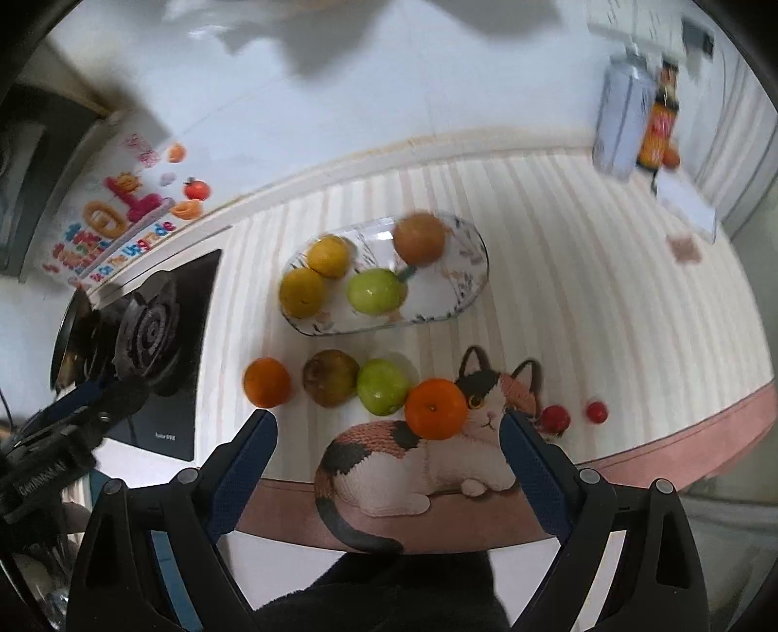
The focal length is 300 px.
Q1. With the camera at the origin and axes x right, y down, z forward, what are the coordinates of the printed cat in metres?
A1. (0.029, 0.144, 0.305)

Q2. position of the brown pear wrt camera, x right, y down, z forward, units metres?
A2. (-0.058, 0.050, 0.306)

